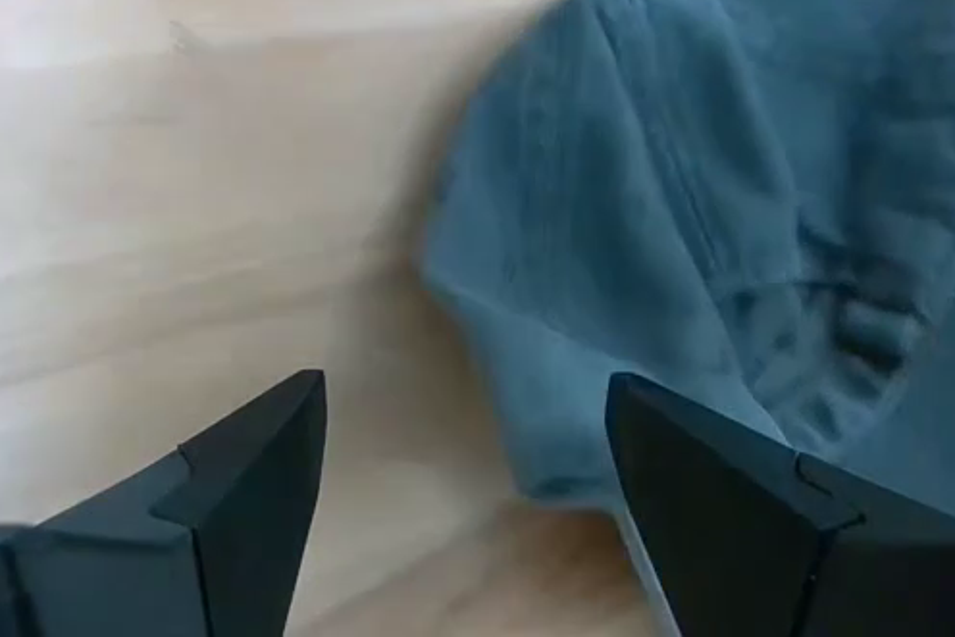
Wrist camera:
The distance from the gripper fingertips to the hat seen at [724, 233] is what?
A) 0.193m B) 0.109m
B

